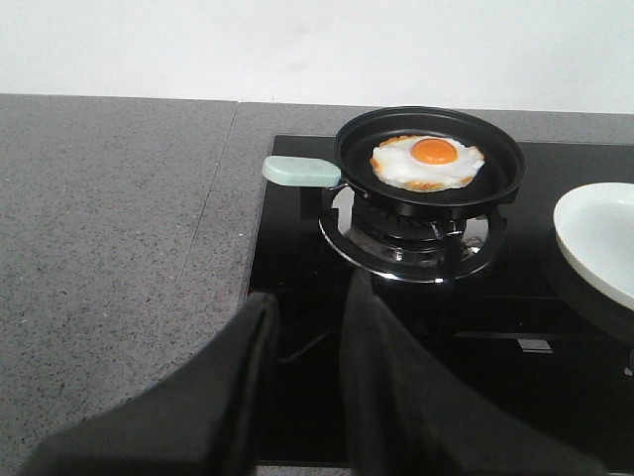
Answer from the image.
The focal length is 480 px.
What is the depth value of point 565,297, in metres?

0.407 metres

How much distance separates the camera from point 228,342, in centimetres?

9.6 centimetres

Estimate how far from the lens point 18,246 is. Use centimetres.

45.0 centimetres

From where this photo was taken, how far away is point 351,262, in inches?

17.0 inches

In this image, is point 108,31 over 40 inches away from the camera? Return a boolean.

False

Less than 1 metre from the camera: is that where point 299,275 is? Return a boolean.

True

